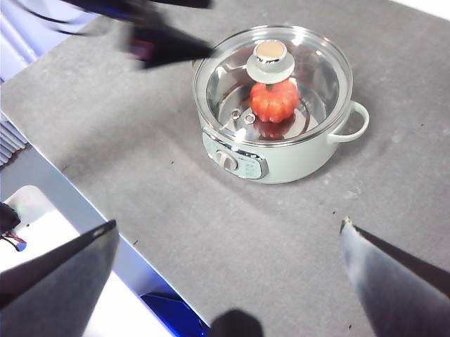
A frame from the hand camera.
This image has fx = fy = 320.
1. Do you know how wide the pot is?
A) 12.2 cm B) 3.2 cm C) 6.2 cm D) 23.9 cm
D
2. How much distance separates the camera from the orange pumpkin?
A) 13.6 cm B) 21.0 cm C) 32.5 cm D) 50.3 cm
D
